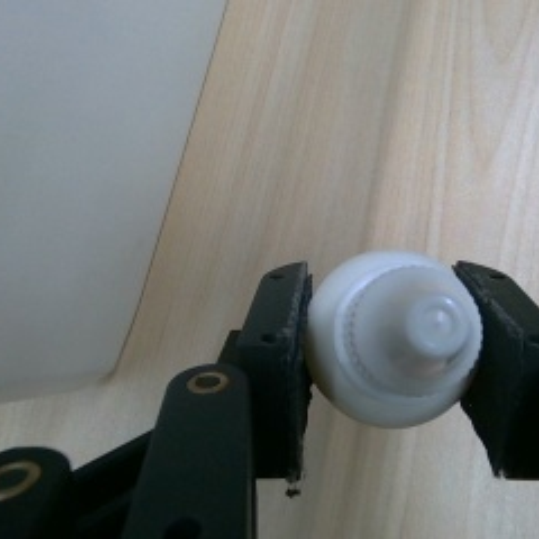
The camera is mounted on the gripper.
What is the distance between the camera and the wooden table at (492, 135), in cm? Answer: Approximately 16.4 cm.
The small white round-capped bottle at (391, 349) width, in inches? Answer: 1.2 in
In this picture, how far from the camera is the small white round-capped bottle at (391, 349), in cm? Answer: About 7.9 cm.
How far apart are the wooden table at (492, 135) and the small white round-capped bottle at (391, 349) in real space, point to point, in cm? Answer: It's about 11.2 cm.
